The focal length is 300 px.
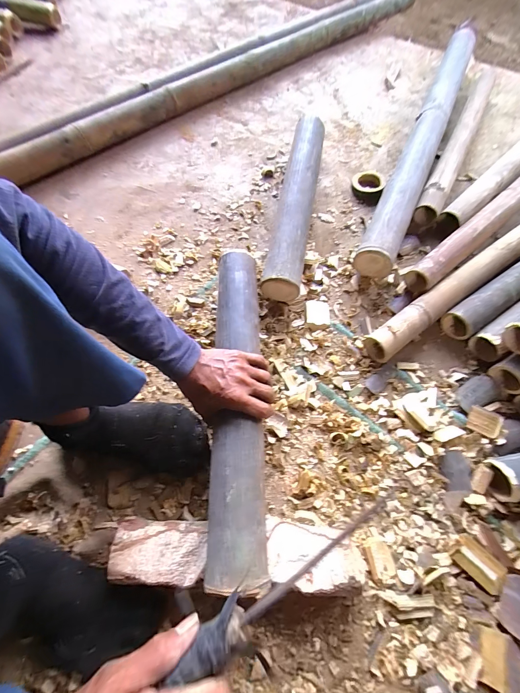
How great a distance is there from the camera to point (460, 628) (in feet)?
1.319

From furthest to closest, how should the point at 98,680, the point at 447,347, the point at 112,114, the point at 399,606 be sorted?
the point at 112,114, the point at 447,347, the point at 399,606, the point at 98,680

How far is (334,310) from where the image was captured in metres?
0.605

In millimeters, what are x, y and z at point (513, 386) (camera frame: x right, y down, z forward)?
(432, 68, 504)

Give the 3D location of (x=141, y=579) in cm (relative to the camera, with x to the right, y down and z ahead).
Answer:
(-15.1, 29.6, 37.6)

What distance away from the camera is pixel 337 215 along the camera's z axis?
0.701 meters

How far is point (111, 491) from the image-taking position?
1.521 feet

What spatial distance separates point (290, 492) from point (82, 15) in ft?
4.957

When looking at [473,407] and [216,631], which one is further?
[473,407]

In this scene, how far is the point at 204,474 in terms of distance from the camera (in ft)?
1.548

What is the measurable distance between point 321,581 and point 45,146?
1008 mm

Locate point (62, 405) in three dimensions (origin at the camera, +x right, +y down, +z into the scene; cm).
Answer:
(-19.0, 5.7, 28.5)

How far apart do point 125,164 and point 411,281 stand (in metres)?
0.743

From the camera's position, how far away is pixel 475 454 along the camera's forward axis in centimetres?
48.7

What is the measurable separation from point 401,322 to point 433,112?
1.993ft

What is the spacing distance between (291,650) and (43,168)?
3.456 feet

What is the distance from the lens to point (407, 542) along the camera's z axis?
435mm

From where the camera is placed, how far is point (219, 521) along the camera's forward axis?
36.1 centimetres

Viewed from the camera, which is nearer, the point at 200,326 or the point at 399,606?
the point at 399,606

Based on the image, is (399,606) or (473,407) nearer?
(399,606)

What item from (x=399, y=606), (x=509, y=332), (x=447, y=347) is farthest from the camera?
(x=447, y=347)

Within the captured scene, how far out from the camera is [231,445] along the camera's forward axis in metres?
0.398

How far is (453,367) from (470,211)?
358mm
